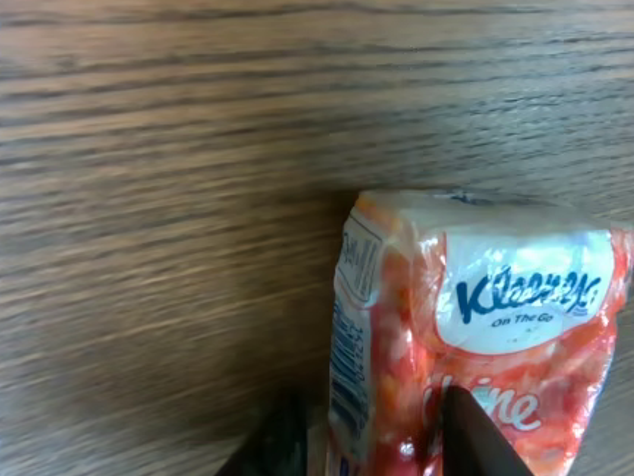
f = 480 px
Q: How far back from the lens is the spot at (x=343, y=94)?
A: Around 8.2 cm
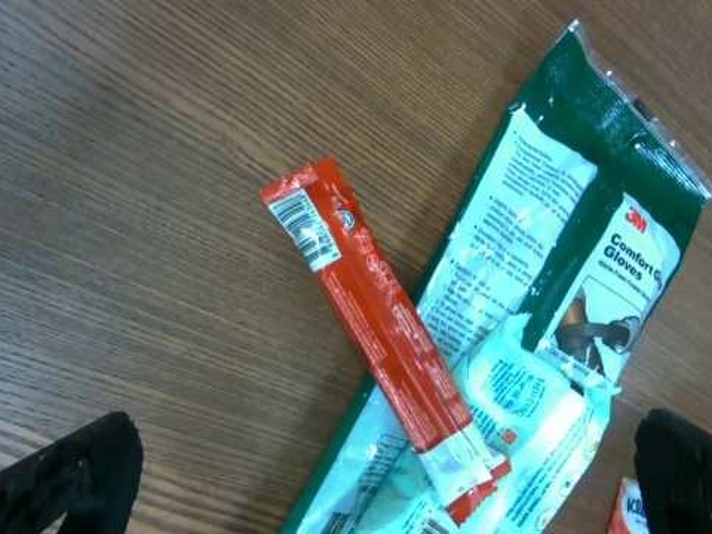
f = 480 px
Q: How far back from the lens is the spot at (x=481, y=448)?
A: Around 18.8 cm
